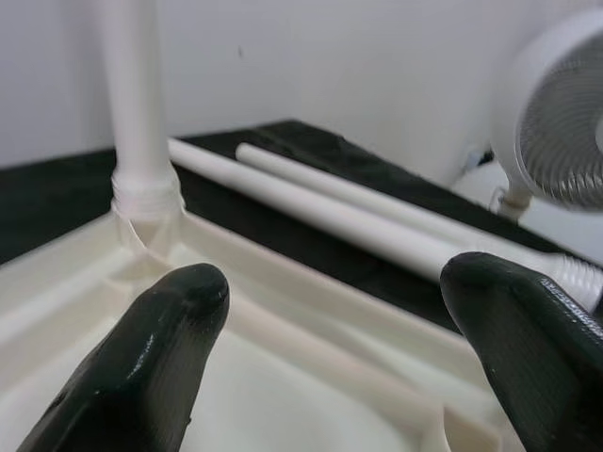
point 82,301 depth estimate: 0.243 metres.
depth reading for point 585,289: 0.321 metres.
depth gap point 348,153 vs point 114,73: 0.334 metres.
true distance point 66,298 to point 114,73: 0.153 metres.
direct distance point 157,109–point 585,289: 0.372 metres.
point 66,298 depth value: 0.240 metres.
